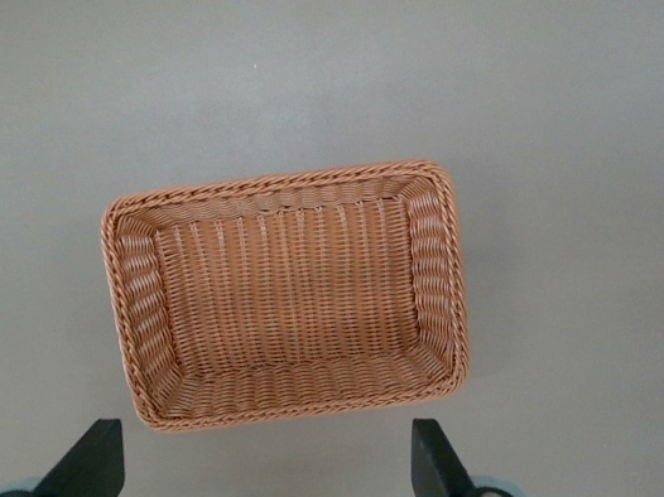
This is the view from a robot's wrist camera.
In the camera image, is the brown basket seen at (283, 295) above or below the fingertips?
above

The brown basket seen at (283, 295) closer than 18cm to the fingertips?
no

